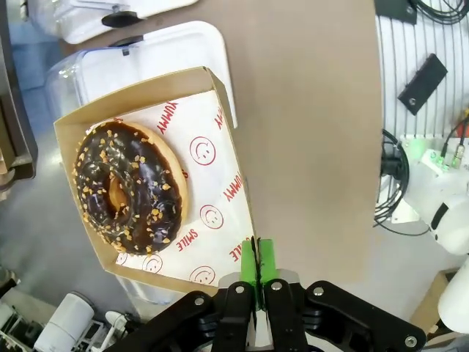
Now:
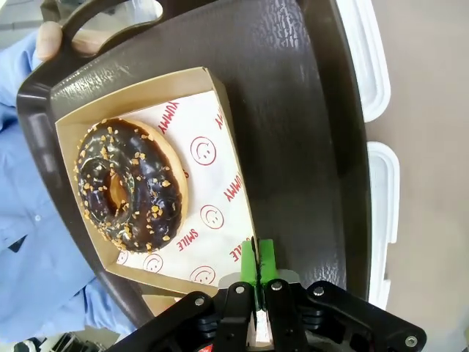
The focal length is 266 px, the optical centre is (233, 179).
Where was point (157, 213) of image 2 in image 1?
moved
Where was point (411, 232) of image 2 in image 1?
[261, 123]
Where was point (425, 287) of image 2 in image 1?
[300, 205]
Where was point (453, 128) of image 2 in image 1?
[292, 11]
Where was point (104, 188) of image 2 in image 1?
moved
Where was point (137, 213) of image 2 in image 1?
moved
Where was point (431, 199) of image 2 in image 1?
[277, 85]
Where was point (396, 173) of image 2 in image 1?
[222, 48]
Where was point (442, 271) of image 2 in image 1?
[318, 184]
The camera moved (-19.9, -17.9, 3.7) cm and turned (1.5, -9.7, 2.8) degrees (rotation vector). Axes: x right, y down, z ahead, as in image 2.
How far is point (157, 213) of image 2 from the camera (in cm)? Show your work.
Same point in image 1: it moved, so can't triangulate
Depth by eye ≈ 14.3 cm
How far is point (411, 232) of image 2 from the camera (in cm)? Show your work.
Same point in image 1: (261, 123)
Lens distortion: too large to triangulate
Depth by eye ≈ 39.0 cm
